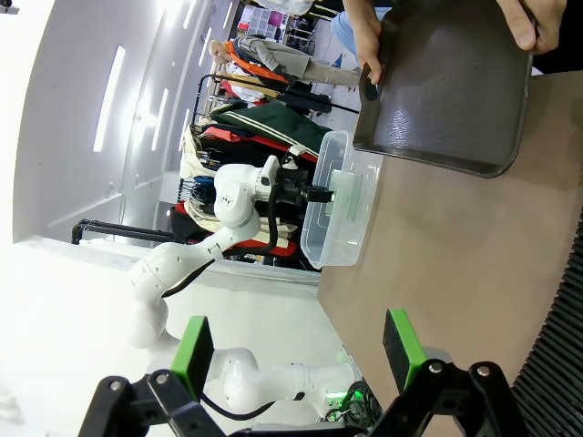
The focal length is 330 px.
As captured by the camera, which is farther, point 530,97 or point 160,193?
point 160,193

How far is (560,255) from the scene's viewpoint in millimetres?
263

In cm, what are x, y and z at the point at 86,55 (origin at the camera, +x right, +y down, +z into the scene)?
(-168.3, -139.8, 204.6)

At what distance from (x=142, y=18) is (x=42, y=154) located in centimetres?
214.6

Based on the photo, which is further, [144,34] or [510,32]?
[144,34]

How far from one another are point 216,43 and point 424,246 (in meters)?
3.248

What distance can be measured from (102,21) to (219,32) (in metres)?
5.933

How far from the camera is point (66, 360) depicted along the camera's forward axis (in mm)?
1838

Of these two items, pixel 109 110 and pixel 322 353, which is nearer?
pixel 322 353

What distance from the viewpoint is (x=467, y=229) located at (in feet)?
1.408

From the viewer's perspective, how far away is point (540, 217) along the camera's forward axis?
29.9 centimetres

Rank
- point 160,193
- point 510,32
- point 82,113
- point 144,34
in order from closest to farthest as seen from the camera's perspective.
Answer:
point 510,32 → point 82,113 → point 144,34 → point 160,193

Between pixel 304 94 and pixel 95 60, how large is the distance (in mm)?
2094

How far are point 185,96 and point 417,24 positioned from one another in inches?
257.86

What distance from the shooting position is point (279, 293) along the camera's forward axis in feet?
6.627

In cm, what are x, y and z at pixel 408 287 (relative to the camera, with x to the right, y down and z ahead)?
(20.9, 11.0, 55.5)

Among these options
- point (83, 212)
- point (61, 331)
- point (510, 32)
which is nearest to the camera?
point (510, 32)

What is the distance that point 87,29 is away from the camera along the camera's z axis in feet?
6.270

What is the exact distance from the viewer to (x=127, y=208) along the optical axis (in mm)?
4213

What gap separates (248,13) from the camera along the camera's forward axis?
22.533 feet

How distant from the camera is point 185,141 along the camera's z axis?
191.3 centimetres

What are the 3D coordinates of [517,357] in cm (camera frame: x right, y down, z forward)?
(25.7, 15.0, 28.9)

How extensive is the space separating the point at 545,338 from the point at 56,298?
238.6 centimetres
